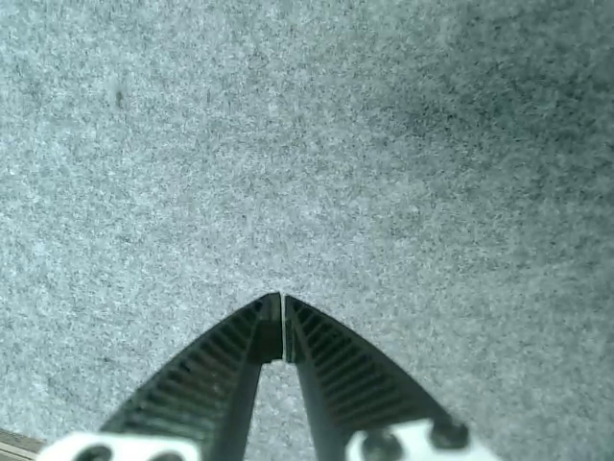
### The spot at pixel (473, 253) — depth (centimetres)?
22.3 centimetres

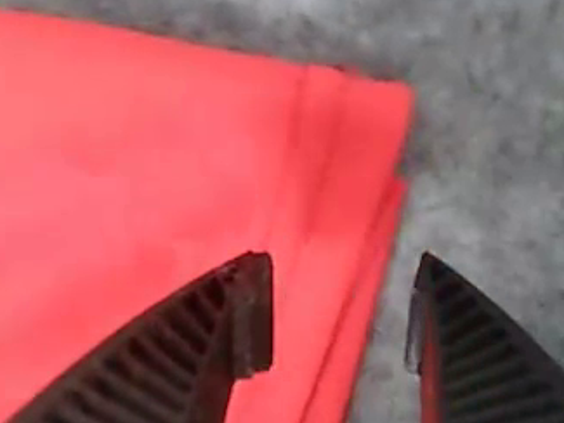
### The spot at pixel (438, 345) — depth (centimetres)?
10.7 centimetres

